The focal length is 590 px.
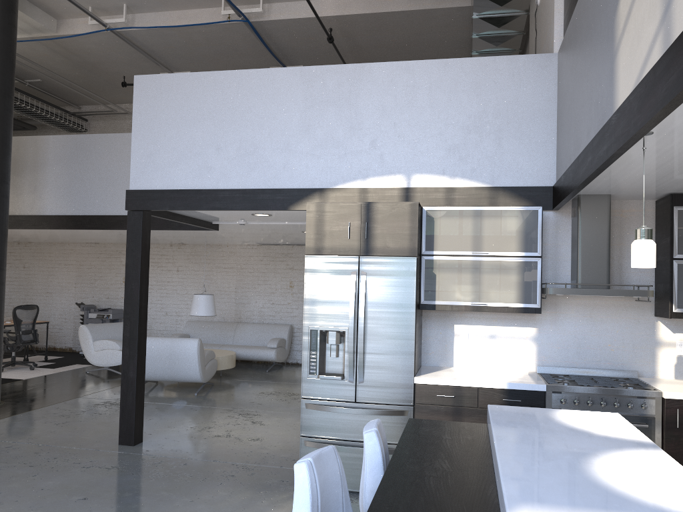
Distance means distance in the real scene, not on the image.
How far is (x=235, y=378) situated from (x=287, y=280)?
250cm

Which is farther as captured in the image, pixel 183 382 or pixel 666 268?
pixel 183 382

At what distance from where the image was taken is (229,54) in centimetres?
945

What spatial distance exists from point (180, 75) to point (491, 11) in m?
3.93

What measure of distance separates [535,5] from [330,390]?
4776 millimetres

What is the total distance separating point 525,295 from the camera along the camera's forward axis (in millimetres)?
4492

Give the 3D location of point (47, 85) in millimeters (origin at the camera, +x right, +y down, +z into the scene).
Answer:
(-5581, -3411, 11235)

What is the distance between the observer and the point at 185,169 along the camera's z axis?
5494 mm

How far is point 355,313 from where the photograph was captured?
14.5ft

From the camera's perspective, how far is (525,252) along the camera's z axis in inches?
177

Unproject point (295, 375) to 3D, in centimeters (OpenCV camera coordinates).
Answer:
(-77, 187, 998)

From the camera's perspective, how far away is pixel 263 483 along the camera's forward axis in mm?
4576

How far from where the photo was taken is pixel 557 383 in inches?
173

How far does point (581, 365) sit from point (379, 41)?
234 inches

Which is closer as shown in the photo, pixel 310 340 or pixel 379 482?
pixel 379 482

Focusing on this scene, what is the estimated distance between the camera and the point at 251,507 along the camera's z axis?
4.07 meters

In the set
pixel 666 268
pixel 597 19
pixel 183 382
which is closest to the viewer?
pixel 597 19

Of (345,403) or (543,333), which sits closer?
(345,403)

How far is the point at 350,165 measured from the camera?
5172 millimetres

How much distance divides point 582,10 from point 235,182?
10.2 feet

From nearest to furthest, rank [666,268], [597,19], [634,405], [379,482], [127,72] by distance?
[379,482], [597,19], [634,405], [666,268], [127,72]

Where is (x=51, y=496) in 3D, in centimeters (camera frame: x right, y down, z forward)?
(-205, 163, 418)

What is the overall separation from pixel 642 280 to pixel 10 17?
7.52 m
